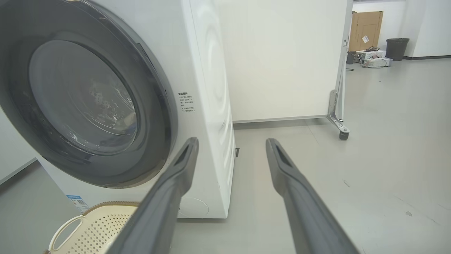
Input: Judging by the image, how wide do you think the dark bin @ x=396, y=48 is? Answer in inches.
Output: approximately 10 in
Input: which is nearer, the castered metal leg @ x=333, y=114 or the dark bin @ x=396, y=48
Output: the castered metal leg
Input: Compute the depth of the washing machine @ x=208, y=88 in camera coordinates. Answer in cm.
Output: approximately 43 cm
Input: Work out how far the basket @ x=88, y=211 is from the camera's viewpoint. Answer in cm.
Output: approximately 53 cm
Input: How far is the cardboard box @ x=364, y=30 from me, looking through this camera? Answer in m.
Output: approximately 2.56 m
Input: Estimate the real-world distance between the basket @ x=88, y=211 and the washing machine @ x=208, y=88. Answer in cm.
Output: approximately 53 cm
